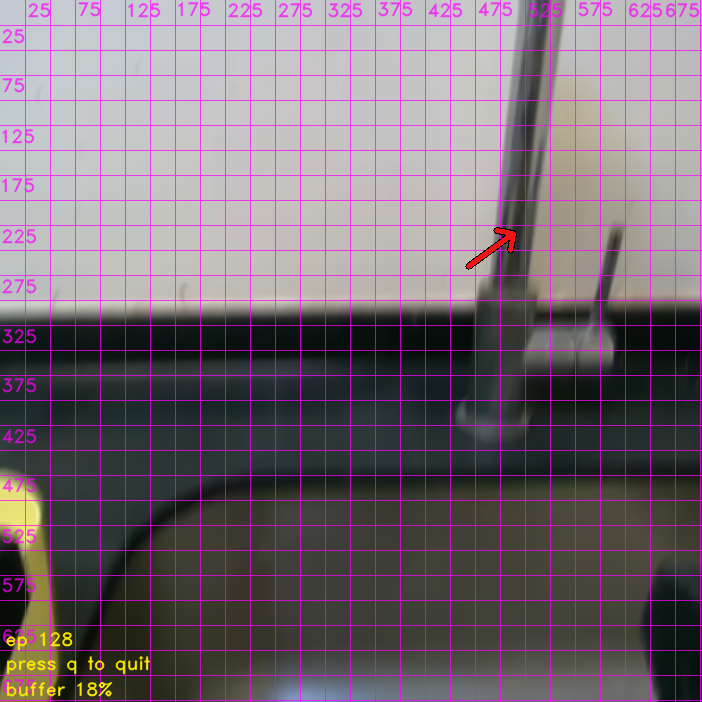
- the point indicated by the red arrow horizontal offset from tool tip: 102mm right
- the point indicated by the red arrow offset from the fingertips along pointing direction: 307mm
